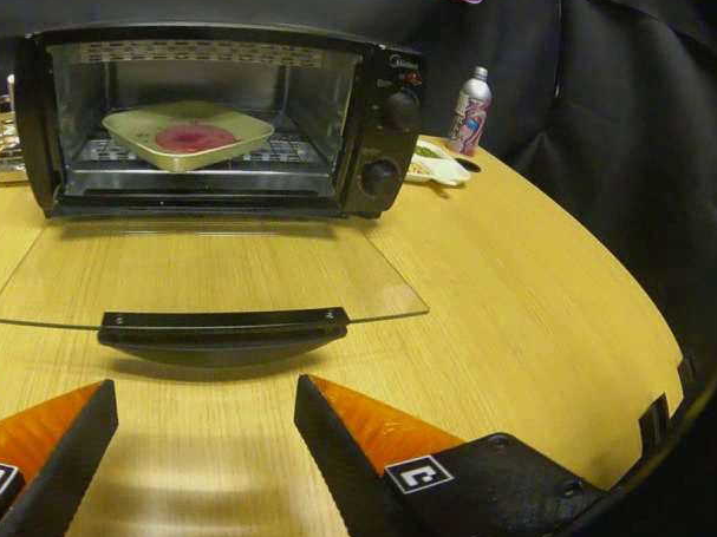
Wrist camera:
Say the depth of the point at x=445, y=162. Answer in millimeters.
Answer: About 574 millimeters
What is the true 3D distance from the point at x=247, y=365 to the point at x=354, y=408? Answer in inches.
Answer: About 3.6 inches
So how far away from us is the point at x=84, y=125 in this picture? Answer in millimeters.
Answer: About 261 millimeters
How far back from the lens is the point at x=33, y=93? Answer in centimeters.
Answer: About 16.4 centimeters
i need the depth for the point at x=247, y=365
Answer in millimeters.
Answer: About 200 millimeters
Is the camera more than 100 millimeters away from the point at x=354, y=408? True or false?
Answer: True
